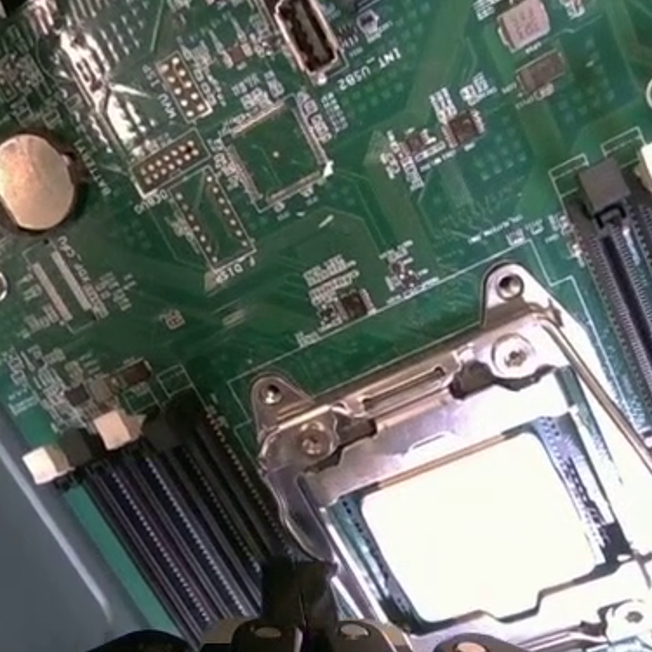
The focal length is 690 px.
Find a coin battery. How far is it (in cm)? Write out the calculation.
Pixel: (33, 181)
Opposite edges: (9, 139), (59, 223)
Size in pixels = √((59 − 9)² + (223 − 139)²) = 98 px
Real size ≈ 2.0 cm
Distance = focal length × real size ÷ size in pixels = 690 × 2.0 ÷ 98 = 14.1 cm
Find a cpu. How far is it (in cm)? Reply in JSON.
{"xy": [484, 524], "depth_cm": 15.2}
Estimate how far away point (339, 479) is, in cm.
15.4
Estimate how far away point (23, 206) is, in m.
0.147
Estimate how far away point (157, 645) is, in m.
0.103
